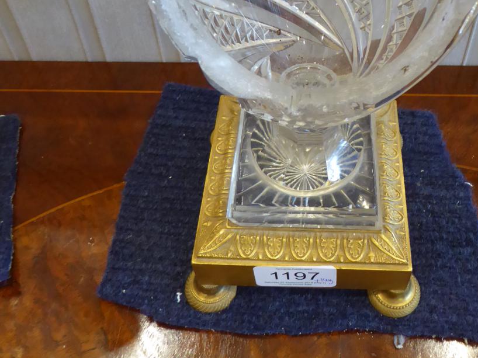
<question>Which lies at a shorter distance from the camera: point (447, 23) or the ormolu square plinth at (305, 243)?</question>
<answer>Point (447, 23).</answer>
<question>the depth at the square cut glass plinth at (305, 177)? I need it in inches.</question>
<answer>Roughly 22.2 inches.</answer>
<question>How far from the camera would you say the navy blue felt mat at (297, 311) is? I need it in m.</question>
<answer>Roughly 0.568 metres.</answer>
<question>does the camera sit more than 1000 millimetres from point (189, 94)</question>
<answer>No.</answer>
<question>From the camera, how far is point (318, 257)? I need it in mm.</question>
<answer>Roughly 540 millimetres.</answer>
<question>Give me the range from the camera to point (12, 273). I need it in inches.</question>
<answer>Roughly 23.1 inches.</answer>
